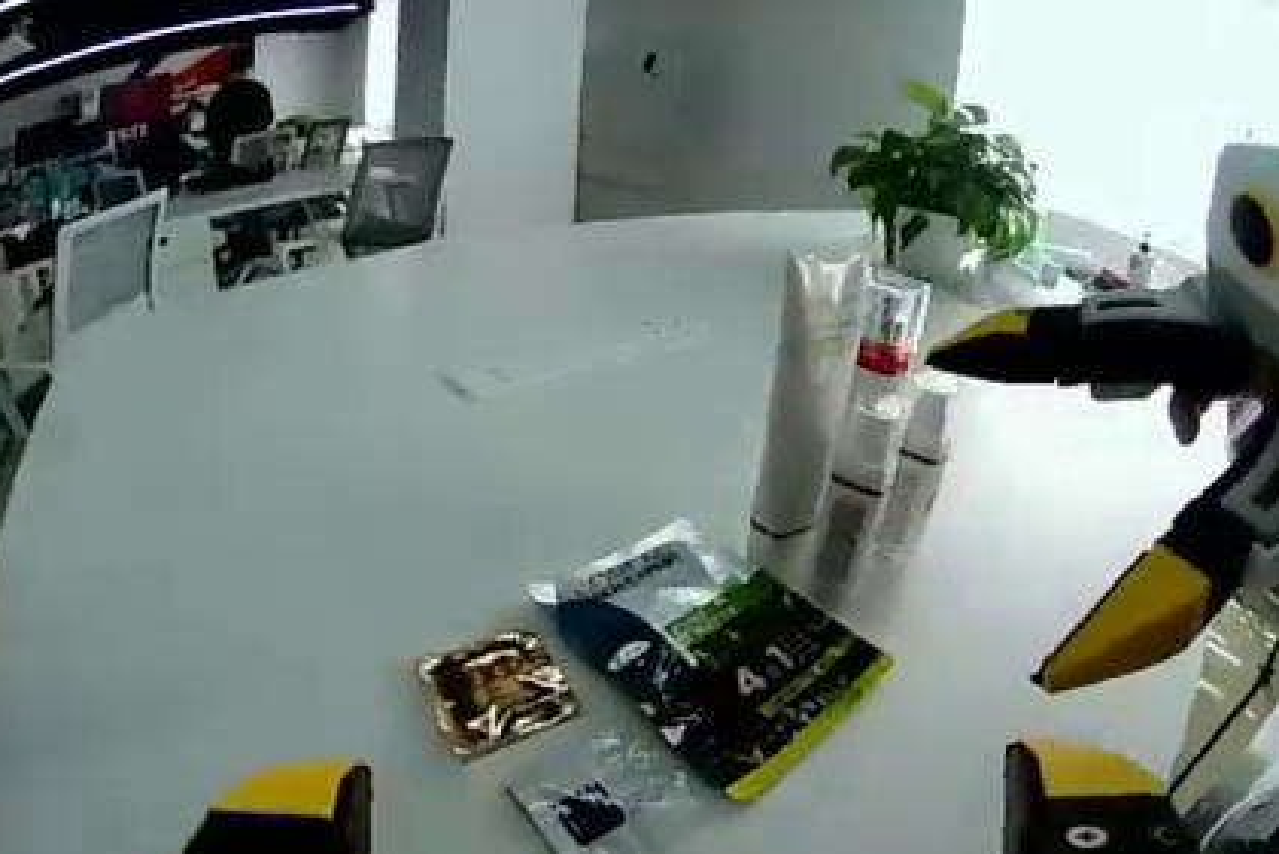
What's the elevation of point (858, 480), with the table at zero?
About 8.5 cm
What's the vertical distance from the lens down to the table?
About 24.0 cm
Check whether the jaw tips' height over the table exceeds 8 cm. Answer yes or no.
Yes
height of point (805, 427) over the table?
About 9.7 cm
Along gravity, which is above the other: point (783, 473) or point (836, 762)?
Point (783, 473)
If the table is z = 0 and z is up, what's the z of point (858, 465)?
About 9.2 cm
